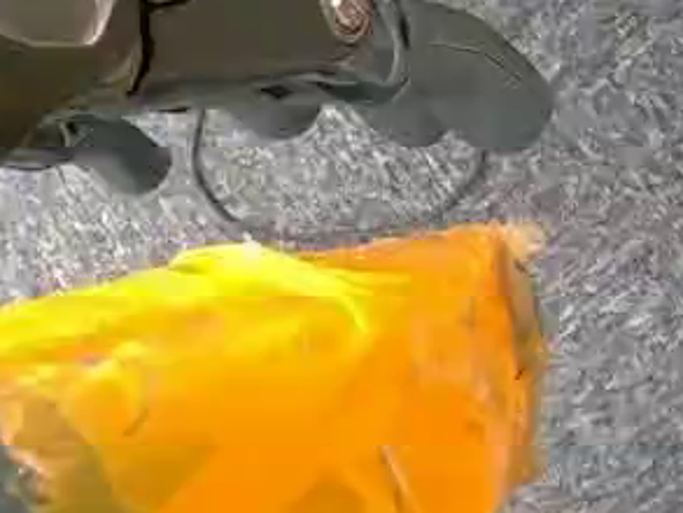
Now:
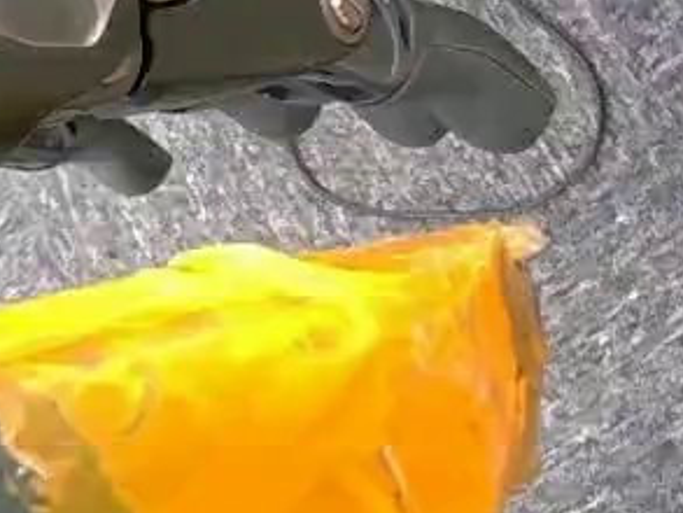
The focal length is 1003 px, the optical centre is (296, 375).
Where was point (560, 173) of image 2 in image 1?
[451, 187]
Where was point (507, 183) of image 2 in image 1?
[402, 200]
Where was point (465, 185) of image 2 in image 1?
[364, 204]
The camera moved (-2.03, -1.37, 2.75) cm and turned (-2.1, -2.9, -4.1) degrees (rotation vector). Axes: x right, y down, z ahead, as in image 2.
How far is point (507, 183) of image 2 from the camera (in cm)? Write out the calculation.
Same point in image 1: (402, 200)
Lens distortion: small
Corrected for the turn = (402, 200) rotated by (2.1, 2.9, 4.1) degrees = (468, 171)
Disparity in x = 468 - 507 = -39 px
Pixels from centre = 468 - 296 = 172 px
Depth = (focal length * move right - pixels from centre * move ahead) / disparity = (1003 * (-2.03) - 172 * 2.75) / (-39) = (-2036.09 - 473) / (-39) = -2509.09 / (-39) = 64.3 cm
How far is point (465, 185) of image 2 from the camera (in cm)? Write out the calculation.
Same point in image 1: (364, 204)
Lens distortion: small
Corrected for the turn = (364, 204) rotated by (2.1, 2.9, 4.1) degrees = (429, 172)
Disparity in x = 429 - 465 = -36 px
Pixels from centre = 429 - 296 = 133 px
Depth = (focal length * move right - pixels from centre * move ahead) / disparity = (1003 * (-2.03) - 133 * 2.75) / (-36) = (-2036.09 - 365.75) / (-36) = -2401.84 / (-36) = 66.7 cm
